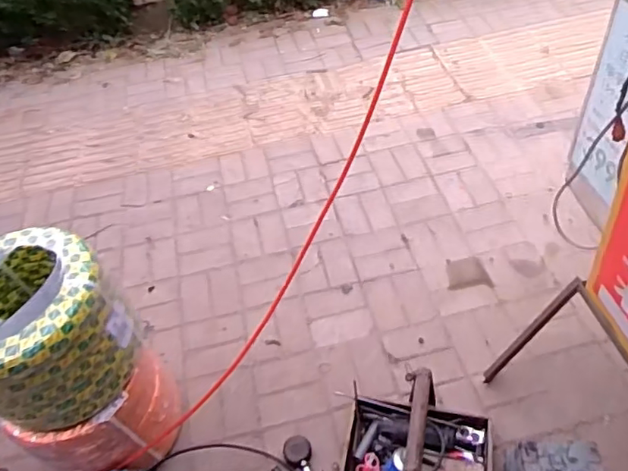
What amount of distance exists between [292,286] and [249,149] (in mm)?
711

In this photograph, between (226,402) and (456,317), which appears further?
(456,317)

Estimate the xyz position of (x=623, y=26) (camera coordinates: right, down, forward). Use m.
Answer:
(0.686, -0.465, 1.198)

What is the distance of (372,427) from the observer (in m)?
1.421

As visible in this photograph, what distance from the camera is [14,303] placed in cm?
123.2

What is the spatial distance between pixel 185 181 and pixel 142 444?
113.4 cm

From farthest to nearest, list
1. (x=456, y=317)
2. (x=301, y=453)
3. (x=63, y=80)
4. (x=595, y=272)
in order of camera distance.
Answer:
(x=63, y=80), (x=456, y=317), (x=301, y=453), (x=595, y=272)

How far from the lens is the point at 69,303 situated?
3.509ft

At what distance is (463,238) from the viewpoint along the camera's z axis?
1.914 metres

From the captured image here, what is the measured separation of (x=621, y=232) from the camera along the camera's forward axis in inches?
43.71

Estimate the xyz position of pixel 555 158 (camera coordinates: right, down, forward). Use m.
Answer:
(0.924, -0.298, 2.099)

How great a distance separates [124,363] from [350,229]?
3.146 ft

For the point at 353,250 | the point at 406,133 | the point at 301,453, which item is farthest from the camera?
the point at 406,133

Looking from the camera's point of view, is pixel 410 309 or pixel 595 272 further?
pixel 410 309

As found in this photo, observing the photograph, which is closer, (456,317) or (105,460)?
(105,460)

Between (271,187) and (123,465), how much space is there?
1094 millimetres

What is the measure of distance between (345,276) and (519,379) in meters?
0.606

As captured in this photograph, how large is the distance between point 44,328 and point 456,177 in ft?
5.078

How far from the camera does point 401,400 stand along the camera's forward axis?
4.790 ft

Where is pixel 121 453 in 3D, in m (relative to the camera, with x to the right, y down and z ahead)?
(-0.433, 0.487, 1.276)

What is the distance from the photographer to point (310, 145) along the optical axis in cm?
221.1

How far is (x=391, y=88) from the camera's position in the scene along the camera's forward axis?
2466 millimetres

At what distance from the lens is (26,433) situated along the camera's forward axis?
3.899 feet
